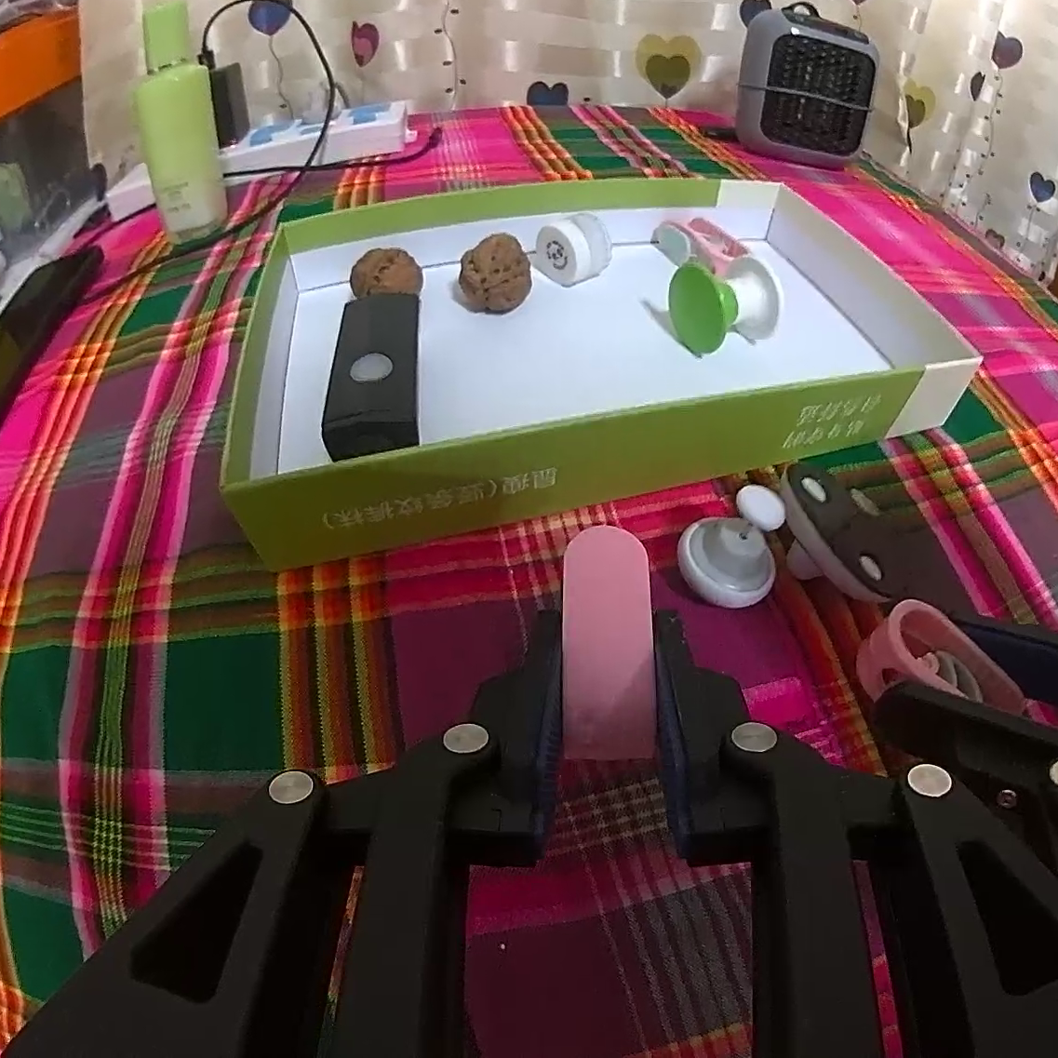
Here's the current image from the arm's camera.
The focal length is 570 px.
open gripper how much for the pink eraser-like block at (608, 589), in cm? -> 1.7 cm.
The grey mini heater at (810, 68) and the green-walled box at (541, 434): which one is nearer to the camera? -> The green-walled box.
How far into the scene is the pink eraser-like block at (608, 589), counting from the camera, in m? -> 0.111 m.
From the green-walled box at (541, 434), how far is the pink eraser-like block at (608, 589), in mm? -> 38 mm.
